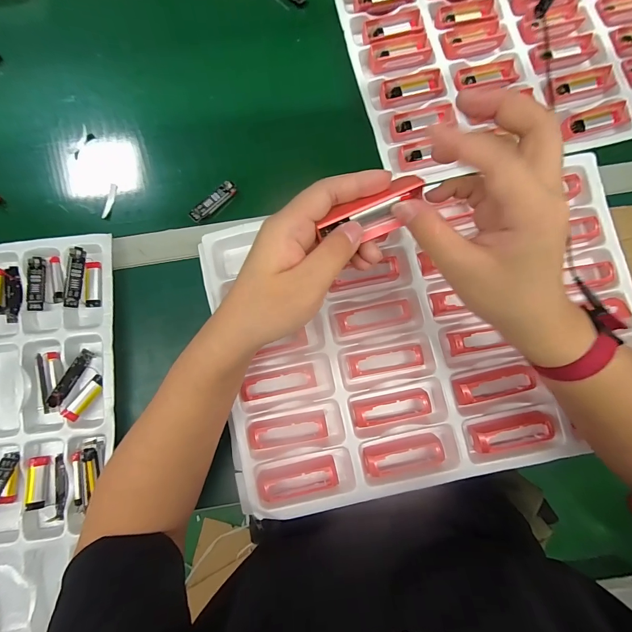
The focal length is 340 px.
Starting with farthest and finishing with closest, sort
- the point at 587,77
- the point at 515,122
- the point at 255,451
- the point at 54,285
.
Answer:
the point at 587,77, the point at 54,285, the point at 255,451, the point at 515,122

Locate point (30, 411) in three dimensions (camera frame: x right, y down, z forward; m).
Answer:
(-0.330, 0.111, 0.372)

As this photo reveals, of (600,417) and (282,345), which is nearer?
(600,417)

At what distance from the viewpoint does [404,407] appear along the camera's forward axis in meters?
0.357

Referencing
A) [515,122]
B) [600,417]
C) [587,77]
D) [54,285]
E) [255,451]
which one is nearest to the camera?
[515,122]

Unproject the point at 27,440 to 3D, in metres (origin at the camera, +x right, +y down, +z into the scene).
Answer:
(-0.326, 0.141, 0.363)

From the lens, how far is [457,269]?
0.712 feet

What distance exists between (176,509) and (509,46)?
69.5 centimetres

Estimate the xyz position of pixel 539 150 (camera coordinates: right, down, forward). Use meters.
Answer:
(0.129, -0.096, 0.202)

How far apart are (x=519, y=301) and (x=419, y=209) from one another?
8.5 centimetres

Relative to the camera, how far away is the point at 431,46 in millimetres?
466

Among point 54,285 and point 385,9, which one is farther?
point 385,9

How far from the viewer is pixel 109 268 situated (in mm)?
391

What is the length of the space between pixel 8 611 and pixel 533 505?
26.57 inches

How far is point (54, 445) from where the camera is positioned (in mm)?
384

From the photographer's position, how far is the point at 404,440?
0.357m

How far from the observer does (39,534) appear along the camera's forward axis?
1.186 ft

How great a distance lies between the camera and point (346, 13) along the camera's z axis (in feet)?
1.544

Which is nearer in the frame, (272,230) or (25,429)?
(272,230)

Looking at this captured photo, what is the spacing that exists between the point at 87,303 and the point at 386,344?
36.0 centimetres

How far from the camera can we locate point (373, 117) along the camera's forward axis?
1.454 ft

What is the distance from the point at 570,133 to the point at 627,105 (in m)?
0.083

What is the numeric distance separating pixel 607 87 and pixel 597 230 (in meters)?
0.239
